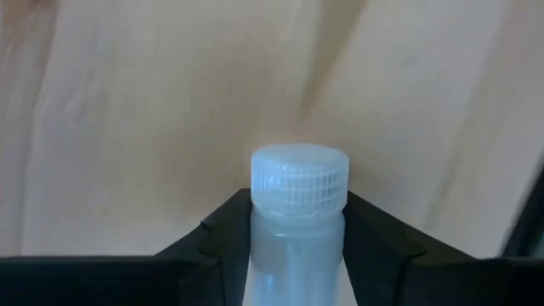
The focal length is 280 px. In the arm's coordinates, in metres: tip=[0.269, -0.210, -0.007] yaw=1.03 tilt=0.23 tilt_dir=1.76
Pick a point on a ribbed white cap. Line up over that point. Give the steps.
Ribbed white cap: at (299, 178)
Where the gripper would land: (299, 203)
Error right in the picture ≈ -0.007 m
Error up in the picture ≈ 0.017 m
Picture right, in the arm's axes = (cos(yaw), sin(yaw)) = (cos(1.03), sin(1.03)) = (0.515, 0.857)
Picture up, in the arm's axes = (-sin(yaw), cos(yaw)) = (-0.857, 0.515)
Move = error right * picture right + error up * picture up = -0.007 * (0.515, 0.857) + 0.017 * (-0.857, 0.515) = (-0.018, 0.003) m
Goal = tip + move = (0.269, -0.210) + (-0.018, 0.003) = (0.251, -0.207) m
Length of the move = sqrt((-0.018)^2 + 0.003^2) = 0.018 m
Lined up before moving (within 0.02 m)? 0.018 < 0.02, so yes
